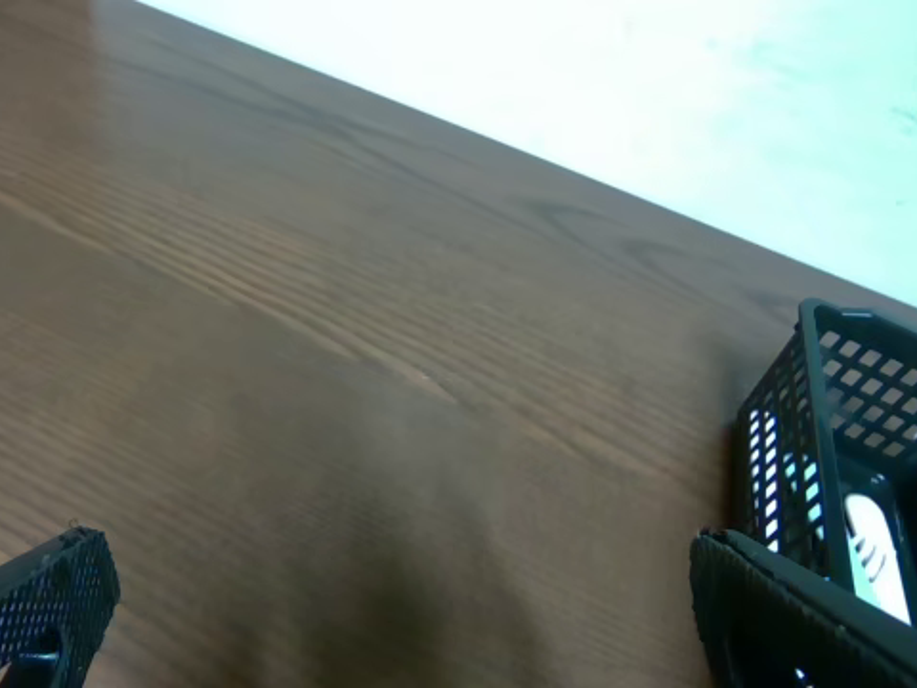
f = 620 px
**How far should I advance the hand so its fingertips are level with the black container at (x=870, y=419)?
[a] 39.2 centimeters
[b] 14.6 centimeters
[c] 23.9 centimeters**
[c] 23.9 centimeters

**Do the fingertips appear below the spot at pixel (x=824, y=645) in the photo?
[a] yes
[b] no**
[b] no

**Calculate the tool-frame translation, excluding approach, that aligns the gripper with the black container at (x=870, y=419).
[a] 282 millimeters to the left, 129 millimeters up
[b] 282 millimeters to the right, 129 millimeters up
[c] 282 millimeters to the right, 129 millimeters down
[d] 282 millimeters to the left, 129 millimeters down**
[c] 282 millimeters to the right, 129 millimeters down

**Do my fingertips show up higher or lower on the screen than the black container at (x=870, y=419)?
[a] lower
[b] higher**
[a] lower

